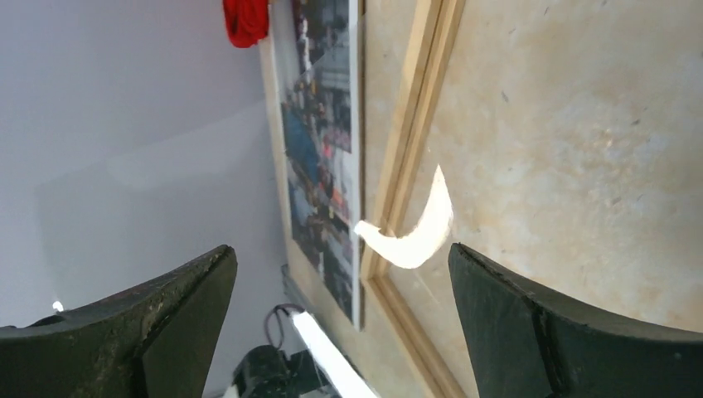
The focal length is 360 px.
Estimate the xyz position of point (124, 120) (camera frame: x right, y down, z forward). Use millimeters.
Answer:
(-418, -149, 654)

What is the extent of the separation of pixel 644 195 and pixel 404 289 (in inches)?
8.81

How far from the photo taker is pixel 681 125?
128 mm

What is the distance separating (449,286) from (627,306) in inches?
4.96

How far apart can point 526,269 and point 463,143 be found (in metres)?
0.086

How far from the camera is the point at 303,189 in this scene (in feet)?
1.844

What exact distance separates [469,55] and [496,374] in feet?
0.582

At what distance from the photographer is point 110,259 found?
0.694 m

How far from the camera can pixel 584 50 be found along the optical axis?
15.3cm

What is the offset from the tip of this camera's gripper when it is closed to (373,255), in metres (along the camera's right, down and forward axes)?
(0.025, 0.033, 0.203)

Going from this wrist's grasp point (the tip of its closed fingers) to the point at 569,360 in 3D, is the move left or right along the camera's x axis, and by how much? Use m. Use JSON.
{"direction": "right", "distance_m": 0.046}

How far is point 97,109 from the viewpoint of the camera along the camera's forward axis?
0.633m

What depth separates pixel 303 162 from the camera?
1.760 feet

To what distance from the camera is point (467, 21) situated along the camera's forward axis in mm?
209

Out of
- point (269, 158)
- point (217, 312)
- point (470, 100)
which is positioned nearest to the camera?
point (217, 312)

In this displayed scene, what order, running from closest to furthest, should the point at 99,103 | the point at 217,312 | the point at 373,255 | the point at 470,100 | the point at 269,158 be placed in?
the point at 217,312 → the point at 470,100 → the point at 373,255 → the point at 99,103 → the point at 269,158

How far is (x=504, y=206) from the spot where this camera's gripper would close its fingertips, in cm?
11.3

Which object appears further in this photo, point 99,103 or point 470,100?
point 99,103

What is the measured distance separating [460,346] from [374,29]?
0.265 meters

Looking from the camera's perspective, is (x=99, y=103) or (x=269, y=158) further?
(x=269, y=158)

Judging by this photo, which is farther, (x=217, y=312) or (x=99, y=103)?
(x=99, y=103)

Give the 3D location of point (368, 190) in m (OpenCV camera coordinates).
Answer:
(0.017, -0.011, 0.366)

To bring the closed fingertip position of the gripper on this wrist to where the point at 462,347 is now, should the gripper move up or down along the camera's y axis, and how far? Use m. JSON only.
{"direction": "down", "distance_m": 0.090}

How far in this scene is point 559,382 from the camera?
72 mm

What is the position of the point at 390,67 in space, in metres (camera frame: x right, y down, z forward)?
(0.032, -0.108, 0.290)

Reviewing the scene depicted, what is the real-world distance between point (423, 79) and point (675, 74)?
13.7cm

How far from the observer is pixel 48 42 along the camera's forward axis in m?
0.585
